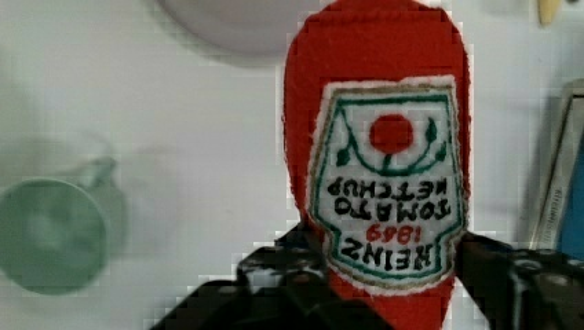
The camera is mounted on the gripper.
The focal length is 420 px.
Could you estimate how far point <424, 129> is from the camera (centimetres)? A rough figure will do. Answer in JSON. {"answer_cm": 13}
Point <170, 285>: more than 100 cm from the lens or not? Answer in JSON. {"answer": false}
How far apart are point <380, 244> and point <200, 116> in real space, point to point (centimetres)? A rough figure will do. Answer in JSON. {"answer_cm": 38}
